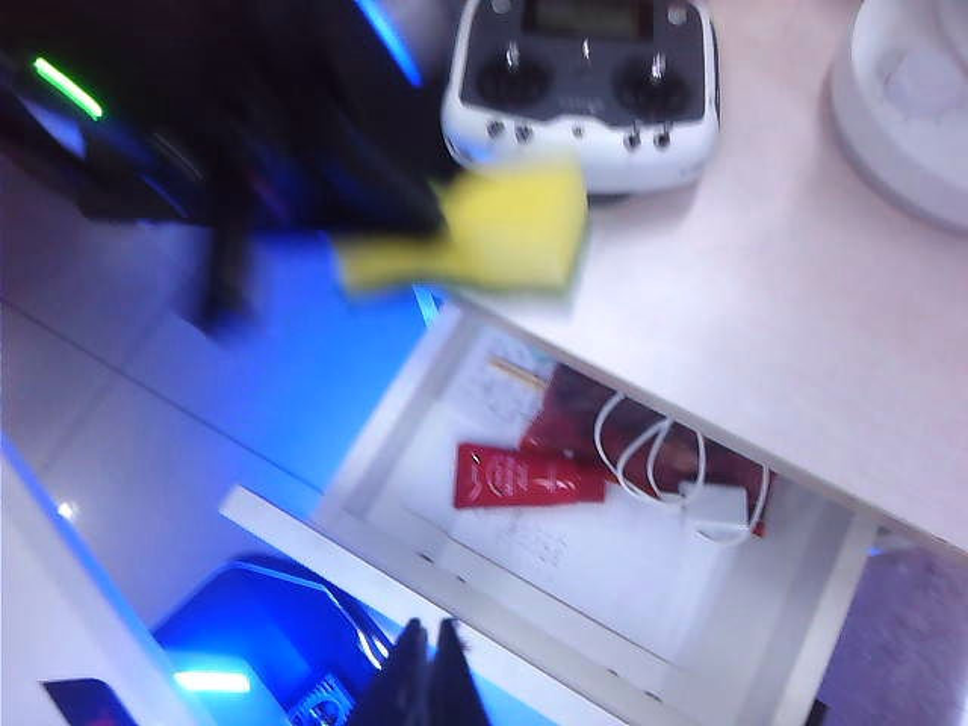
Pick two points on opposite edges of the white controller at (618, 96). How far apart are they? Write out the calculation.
Actual size ≈ 17.1 cm
Edges: (445, 96), (717, 96)
Size in pixels = 717 - 445 = 272 px
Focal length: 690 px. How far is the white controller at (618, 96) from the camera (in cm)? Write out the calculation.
Distance from the camera = focal length · actual size / size in pixels = 690 · 17.1 / 272 = 43.4 cm
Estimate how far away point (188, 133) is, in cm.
20.5
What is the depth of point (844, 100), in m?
0.453
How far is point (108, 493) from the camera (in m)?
1.170
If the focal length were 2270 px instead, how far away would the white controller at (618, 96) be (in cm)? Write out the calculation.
Distance from the camera = focal length · actual size / size in pixels = 2270 · 17.1 / 272 = 142.7 cm
